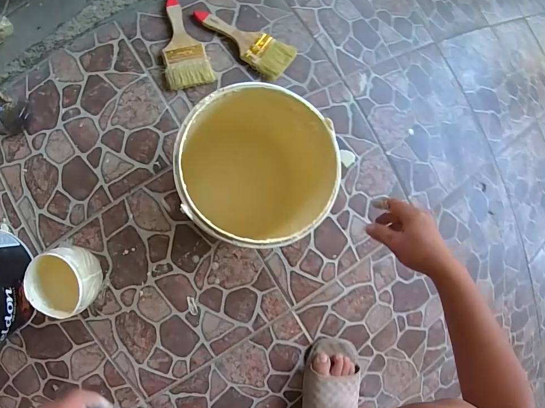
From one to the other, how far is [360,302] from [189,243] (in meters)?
0.31

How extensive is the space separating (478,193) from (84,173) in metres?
0.76

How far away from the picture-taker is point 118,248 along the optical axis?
48.3 centimetres

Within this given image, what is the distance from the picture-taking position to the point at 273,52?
546 mm

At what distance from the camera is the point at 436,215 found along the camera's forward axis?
2.086ft

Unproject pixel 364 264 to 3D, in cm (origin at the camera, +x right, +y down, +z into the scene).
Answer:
(16.2, 10.3, 58.7)

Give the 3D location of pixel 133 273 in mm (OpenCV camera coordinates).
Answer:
(-209, 101, 485)

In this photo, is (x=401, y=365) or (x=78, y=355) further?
(x=401, y=365)

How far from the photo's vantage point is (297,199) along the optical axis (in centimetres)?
50.7

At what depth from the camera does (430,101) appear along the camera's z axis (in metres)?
0.64

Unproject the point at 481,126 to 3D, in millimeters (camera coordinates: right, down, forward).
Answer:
(480, -196, 681)

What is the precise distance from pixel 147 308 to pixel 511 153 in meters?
0.87

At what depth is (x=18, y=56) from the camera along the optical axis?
0.43 meters

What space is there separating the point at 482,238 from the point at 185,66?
26.69 inches

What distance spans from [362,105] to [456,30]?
0.40 meters

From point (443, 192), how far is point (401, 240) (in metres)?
0.32

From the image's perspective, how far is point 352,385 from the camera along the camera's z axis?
524 mm

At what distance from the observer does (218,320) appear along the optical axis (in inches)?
20.29

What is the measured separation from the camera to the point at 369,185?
1.960 feet
